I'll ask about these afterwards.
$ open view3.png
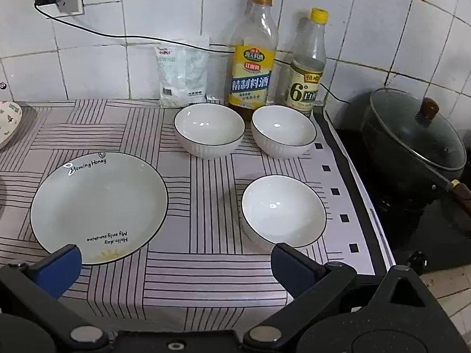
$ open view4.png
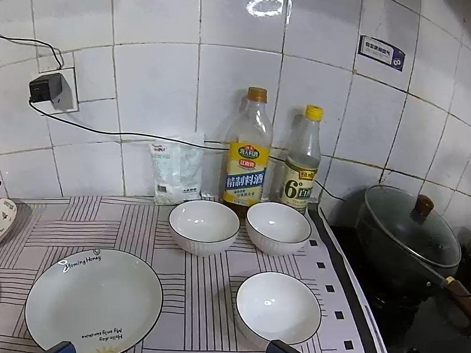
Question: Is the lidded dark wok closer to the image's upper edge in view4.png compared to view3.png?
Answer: no

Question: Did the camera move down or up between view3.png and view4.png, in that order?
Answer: up

